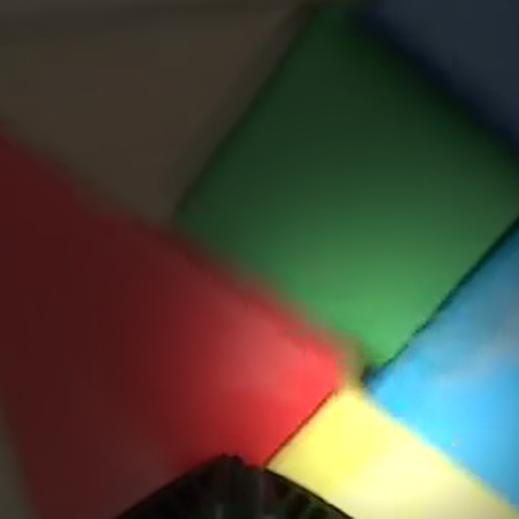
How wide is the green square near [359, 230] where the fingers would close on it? 1.4 in
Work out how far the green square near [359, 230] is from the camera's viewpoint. 4.3 in
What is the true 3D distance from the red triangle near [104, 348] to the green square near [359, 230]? 1.5 in
